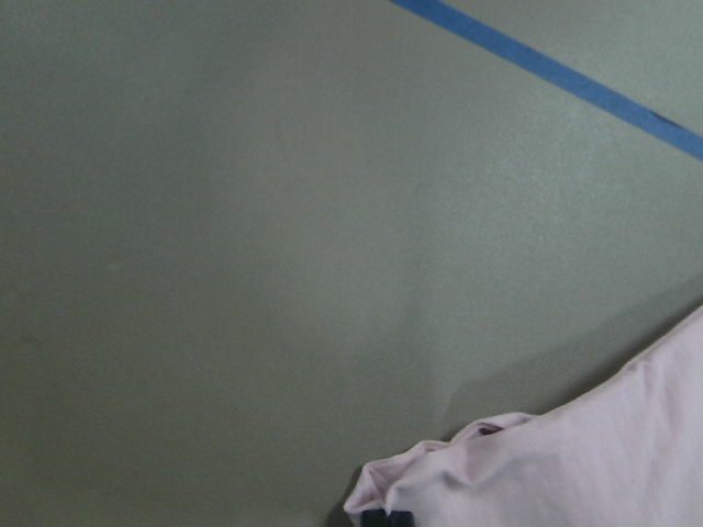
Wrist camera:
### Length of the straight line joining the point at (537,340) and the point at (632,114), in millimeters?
103

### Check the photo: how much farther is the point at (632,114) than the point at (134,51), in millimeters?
28

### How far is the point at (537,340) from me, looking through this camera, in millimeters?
185

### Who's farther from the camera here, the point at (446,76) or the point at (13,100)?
point at (446,76)

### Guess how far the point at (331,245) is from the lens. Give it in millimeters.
178

